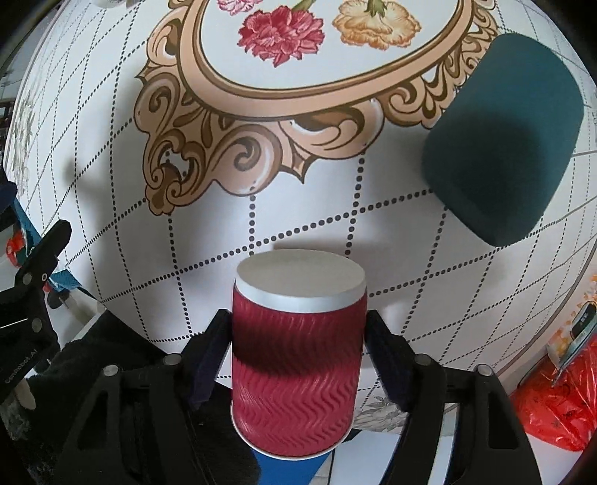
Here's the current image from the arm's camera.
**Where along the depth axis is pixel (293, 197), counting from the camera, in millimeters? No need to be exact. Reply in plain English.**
Pixel (293, 197) sits about 140 millimeters away.

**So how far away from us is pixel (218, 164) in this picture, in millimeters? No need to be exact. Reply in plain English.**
Roughly 136 millimeters.

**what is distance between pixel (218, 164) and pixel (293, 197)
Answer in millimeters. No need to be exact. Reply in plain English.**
Around 55 millimeters, point to point.

